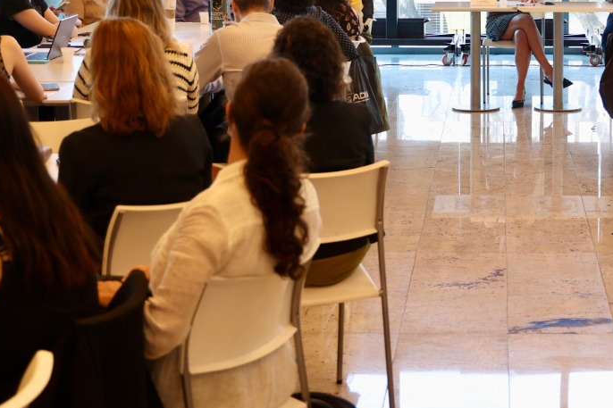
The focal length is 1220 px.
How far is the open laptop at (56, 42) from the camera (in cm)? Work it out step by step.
Opposite edges: (28, 61), (79, 19)
Actual size ≈ 36.1 cm
Size in pixels = √((79 − 28)² + (61 − 19)²) = 66 px
Distance from the camera = focal length × actual size ÷ size in pixels = 1220 × 36.1 ÷ 66 = 667.3 cm
